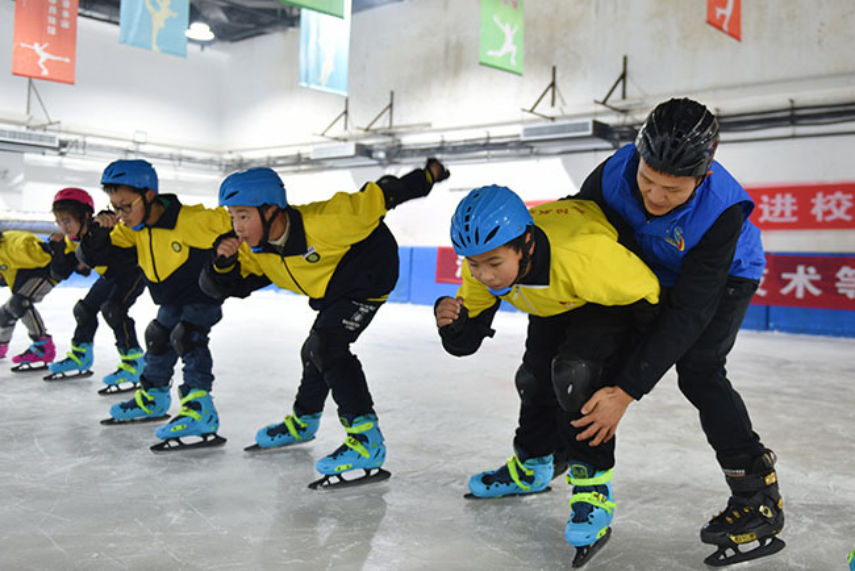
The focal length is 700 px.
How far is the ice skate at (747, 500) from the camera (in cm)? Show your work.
Endpoints: (766, 448), (765, 557)
True size: about 34.5 cm
Apparent size = sqrt((766 - 765)^2 + (557 - 448)^2) = 109 px
Depth = focal length * true size / apparent size = 700 * 34.5 / 109 = 221.6 cm
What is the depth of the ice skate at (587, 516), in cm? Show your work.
Endpoints: (582, 464), (579, 568)
True size: about 33.2 cm
Apparent size = sqrt((582 - 579)^2 + (568 - 464)^2) = 104 px
Depth = focal length * true size / apparent size = 700 * 33.2 / 104 = 223.5 cm
